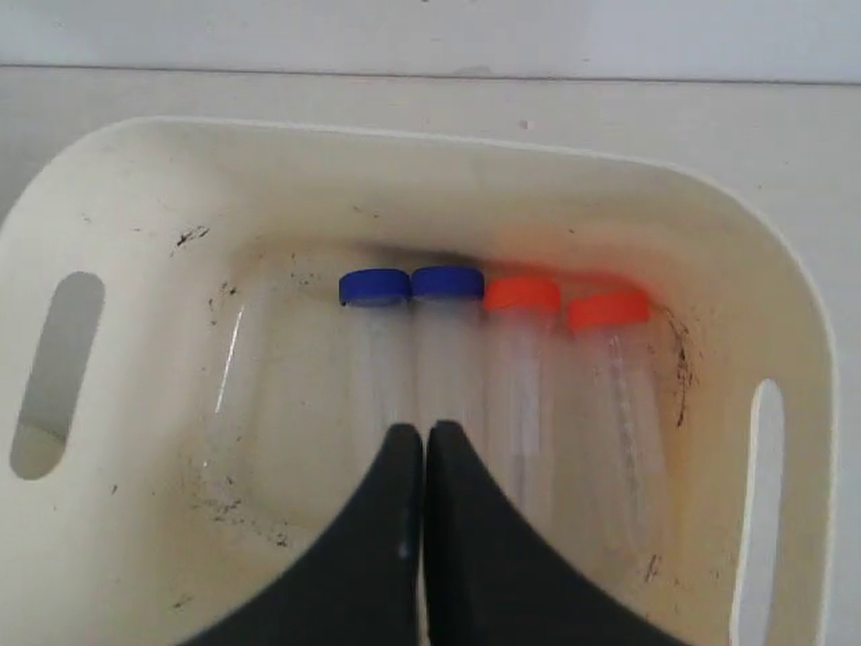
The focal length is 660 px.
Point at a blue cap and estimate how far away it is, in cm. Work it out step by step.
Location: (381, 285)
Opposite edges: (339, 287), (409, 287)
Size in pixels = 409 - 339 = 70 px
Real size ≈ 3.3 cm
Depth = focal length × real size / size in pixels = 660 × 3.3 / 70 = 31.1 cm
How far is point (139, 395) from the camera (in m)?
0.282
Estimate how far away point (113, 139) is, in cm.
22.1
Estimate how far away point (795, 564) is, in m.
0.163
